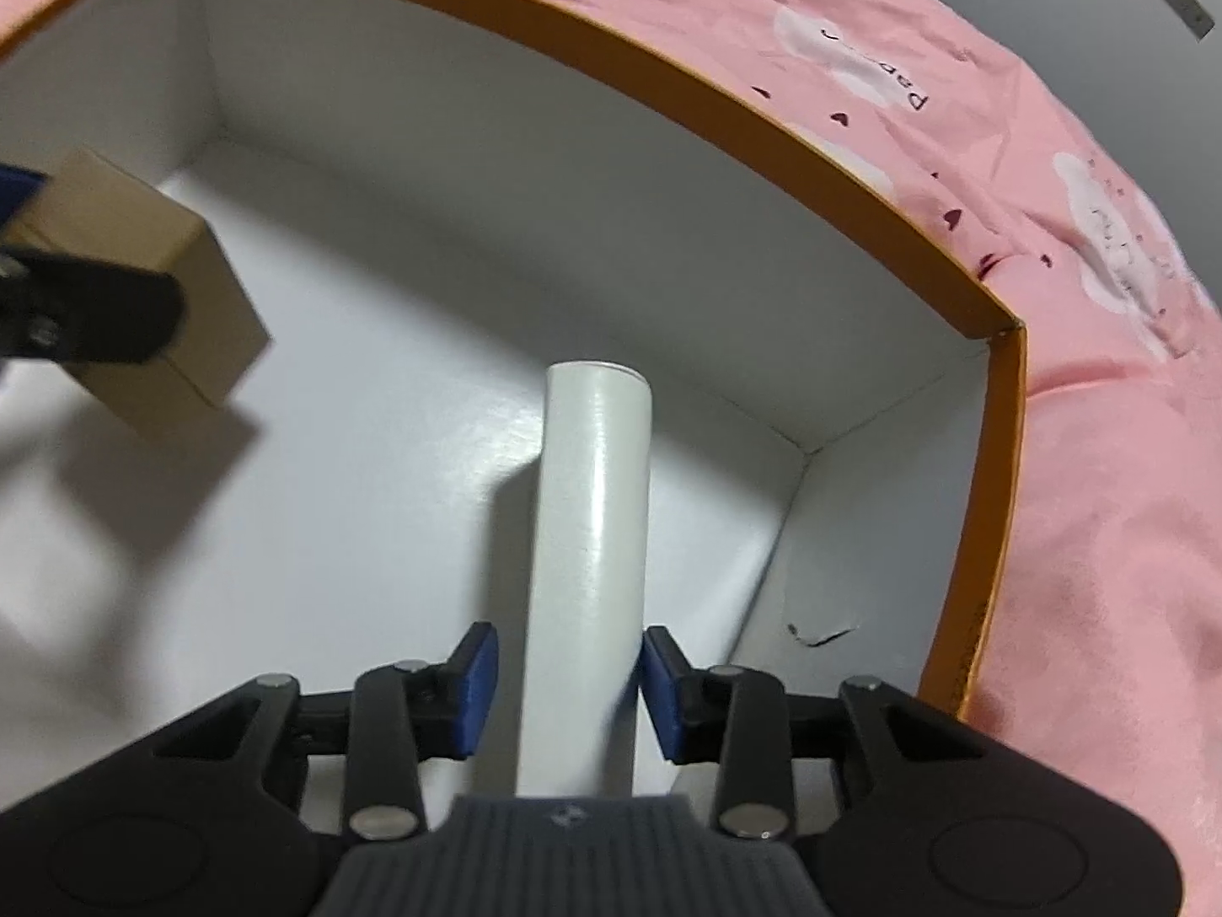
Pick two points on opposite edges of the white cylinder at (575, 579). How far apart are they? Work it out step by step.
True size ≈ 2.4 cm
Endpoints: (530, 576), (645, 585)
Apparent size = √((645 - 530)² + (585 - 576)²) = 115 px
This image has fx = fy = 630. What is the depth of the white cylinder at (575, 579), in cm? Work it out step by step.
Distance = focal length · true size / apparent size = 630 · 2.4 / 115 = 13.1 cm
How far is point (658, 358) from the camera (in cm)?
24.0
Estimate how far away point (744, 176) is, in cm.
15.7
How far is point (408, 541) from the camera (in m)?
0.198
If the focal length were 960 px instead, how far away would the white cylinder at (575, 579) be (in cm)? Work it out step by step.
Distance = focal length · true size / apparent size = 960 · 2.4 / 115 = 20.0 cm
